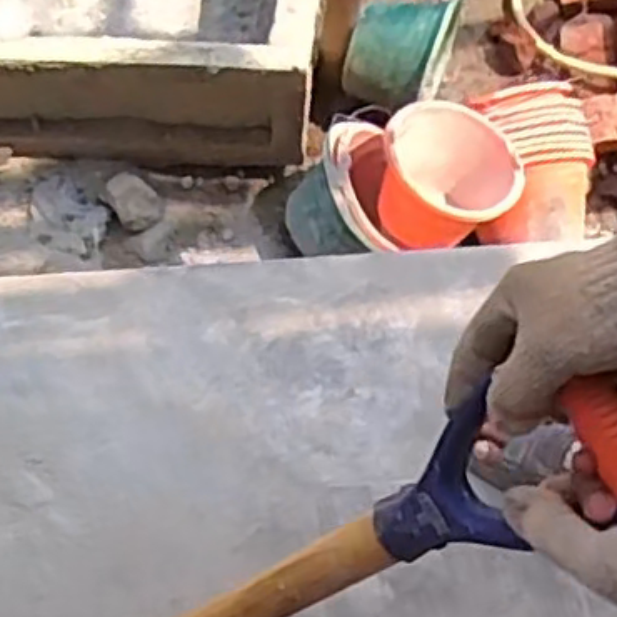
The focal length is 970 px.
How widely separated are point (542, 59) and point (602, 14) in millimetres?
168

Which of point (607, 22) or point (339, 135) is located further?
point (607, 22)

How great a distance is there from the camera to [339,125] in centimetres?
175.1

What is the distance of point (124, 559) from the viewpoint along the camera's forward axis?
1.277 m

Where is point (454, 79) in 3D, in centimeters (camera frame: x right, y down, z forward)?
(29.9, -47.7, 206.5)

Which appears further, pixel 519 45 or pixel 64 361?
pixel 519 45

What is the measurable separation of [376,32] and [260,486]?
37.40 inches

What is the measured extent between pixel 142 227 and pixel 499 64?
0.825m

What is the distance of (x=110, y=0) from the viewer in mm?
2007

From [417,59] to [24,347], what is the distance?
0.917 m

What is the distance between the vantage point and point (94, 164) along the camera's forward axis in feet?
6.053

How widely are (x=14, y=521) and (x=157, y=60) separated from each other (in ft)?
2.583

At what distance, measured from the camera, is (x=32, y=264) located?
5.826 feet

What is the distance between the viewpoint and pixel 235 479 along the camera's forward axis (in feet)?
4.350

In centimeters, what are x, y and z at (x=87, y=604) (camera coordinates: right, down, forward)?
(-28.9, 38.7, 125.1)

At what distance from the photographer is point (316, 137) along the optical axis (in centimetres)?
198.5

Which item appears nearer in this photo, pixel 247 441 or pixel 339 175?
pixel 247 441

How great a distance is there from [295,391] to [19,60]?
71.8 cm

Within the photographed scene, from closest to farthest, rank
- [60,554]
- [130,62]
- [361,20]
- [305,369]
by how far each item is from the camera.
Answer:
[60,554]
[305,369]
[130,62]
[361,20]

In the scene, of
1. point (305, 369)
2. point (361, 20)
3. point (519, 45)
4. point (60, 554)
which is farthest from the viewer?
point (519, 45)

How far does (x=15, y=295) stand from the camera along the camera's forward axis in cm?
137.8

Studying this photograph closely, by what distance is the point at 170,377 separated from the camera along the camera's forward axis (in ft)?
4.495

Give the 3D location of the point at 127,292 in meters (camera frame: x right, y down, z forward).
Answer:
(-0.265, -0.023, 1.406)
